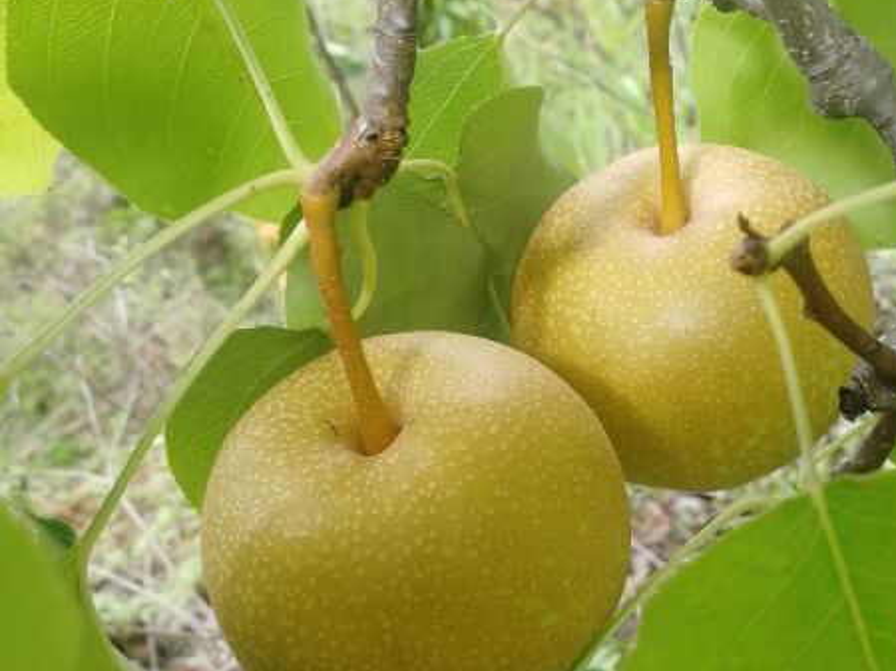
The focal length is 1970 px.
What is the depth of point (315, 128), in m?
0.476
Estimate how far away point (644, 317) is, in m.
0.380
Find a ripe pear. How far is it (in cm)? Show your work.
Position in the image: (417, 544)
Edges: (229, 636), (612, 448)
Span in pixels = √((612 − 229)² + (636 − 448)²) = 427 px
True span ≈ 7.5 cm
Depth = focal length × true span ÷ span in pixels = 1970 × 7.5 ÷ 427 = 34.6 cm
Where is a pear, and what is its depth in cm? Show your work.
Position in the image: (683, 315)
Edges: (592, 176), (783, 462)
Span in pixels = √((783 − 592)² + (462 − 176)²) = 344 px
True span ≈ 6.8 cm
Depth = focal length × true span ÷ span in pixels = 1970 × 6.8 ÷ 344 = 38.9 cm
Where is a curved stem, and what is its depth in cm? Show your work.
Position in the image: (182, 389)
Edges: (74, 560), (301, 225)
Span in pixels = √((301 − 74)² + (560 − 225)²) = 405 px
True span ≈ 7.7 cm
Depth = focal length × true span ÷ span in pixels = 1970 × 7.7 ÷ 405 = 37.5 cm
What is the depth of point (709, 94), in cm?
48.0
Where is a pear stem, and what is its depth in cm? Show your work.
Position in the image: (343, 321)
Edges: (307, 188), (379, 452)
Span in pixels = √((379 − 307)² + (452 − 188)²) = 274 px
True span ≈ 4.8 cm
Depth = focal length × true span ÷ span in pixels = 1970 × 4.8 ÷ 274 = 34.5 cm
